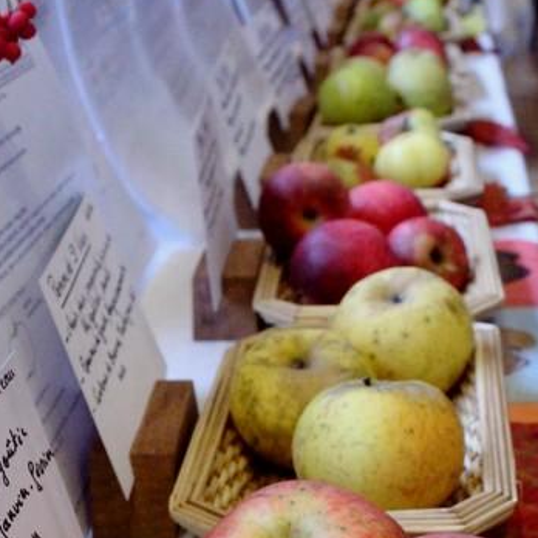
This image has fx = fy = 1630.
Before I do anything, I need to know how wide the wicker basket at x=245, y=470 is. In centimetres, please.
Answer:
14.0
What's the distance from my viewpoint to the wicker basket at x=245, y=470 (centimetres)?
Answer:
71.7
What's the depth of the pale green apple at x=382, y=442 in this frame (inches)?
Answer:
25.1
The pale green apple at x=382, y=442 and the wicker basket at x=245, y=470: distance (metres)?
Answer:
0.095
